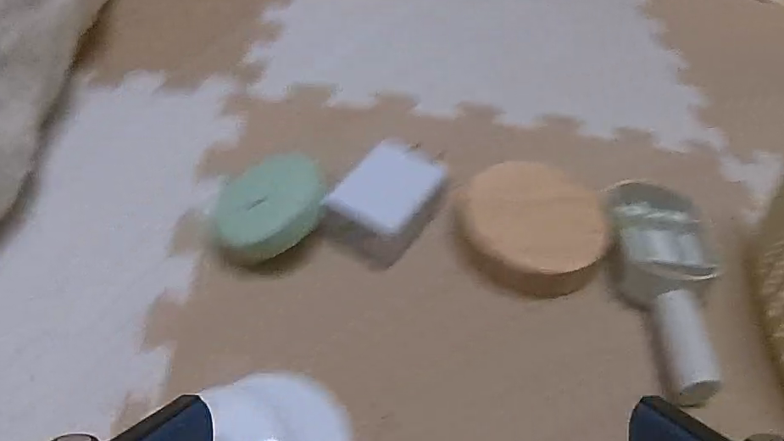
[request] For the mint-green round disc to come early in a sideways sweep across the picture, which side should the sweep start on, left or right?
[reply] left
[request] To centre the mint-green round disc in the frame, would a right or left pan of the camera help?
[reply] left
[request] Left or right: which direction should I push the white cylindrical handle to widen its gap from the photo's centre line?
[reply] right
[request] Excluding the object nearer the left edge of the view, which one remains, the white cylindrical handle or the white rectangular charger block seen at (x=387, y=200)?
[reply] the white cylindrical handle
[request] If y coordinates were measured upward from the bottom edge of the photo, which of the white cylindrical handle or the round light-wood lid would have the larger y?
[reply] the round light-wood lid
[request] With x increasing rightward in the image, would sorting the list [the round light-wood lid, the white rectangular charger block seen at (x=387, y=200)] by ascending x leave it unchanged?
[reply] no
